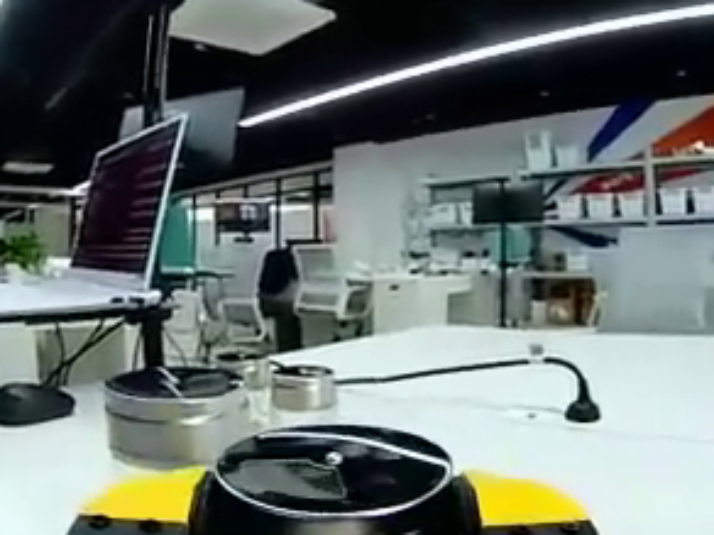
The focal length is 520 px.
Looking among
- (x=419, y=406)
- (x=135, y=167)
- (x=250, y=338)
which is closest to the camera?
(x=419, y=406)

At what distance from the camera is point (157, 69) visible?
2.581ft

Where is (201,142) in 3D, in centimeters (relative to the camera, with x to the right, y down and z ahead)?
(-61.0, -48.9, 192.9)

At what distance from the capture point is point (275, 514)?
8.6 centimetres

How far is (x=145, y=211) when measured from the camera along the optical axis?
65.7cm

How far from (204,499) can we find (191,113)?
206.7 cm

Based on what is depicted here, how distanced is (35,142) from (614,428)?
5.933 meters

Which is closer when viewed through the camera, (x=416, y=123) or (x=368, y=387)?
(x=368, y=387)

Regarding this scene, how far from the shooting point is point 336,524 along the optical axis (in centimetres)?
8.3

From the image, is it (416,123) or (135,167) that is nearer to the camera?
(135,167)

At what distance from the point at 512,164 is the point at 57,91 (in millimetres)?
4947

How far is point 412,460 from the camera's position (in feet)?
0.345

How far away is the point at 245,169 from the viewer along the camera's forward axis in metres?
5.516

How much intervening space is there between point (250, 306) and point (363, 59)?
2621 mm

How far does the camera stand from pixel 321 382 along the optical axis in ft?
1.129

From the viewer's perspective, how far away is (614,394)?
0.552 m

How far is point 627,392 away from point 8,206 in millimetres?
5953

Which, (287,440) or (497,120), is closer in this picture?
(287,440)

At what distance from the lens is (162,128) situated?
68.8 cm

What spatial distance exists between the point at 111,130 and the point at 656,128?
547.3 centimetres

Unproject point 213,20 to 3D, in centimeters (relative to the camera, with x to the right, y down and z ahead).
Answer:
(-94.5, -164.1, 306.3)

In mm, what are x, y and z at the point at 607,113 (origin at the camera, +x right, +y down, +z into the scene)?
(2597, -1555, 4707)

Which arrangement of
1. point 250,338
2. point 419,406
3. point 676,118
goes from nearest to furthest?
point 419,406, point 250,338, point 676,118
